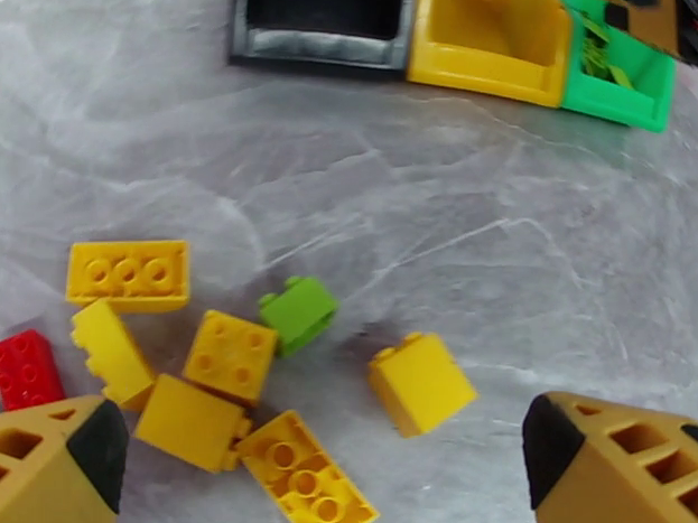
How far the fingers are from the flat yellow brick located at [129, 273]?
16.7 centimetres
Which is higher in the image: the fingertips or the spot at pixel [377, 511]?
the fingertips
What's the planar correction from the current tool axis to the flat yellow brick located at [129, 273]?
left 10.3 centimetres, then down 5.3 centimetres
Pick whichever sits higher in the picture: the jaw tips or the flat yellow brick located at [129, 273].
the flat yellow brick located at [129, 273]
